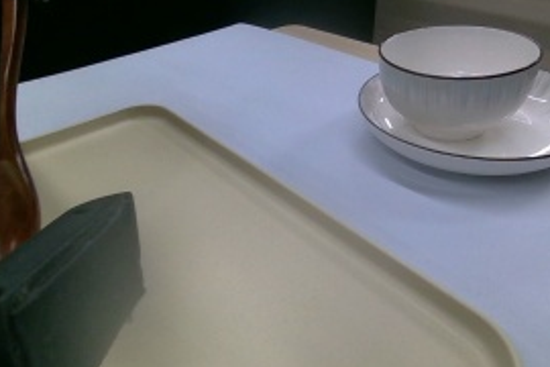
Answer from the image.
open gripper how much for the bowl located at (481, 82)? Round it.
Just about 10 cm.

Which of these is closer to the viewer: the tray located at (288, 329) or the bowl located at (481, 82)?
That's the tray.

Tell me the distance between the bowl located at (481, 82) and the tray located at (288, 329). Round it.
Around 19 cm, point to point.

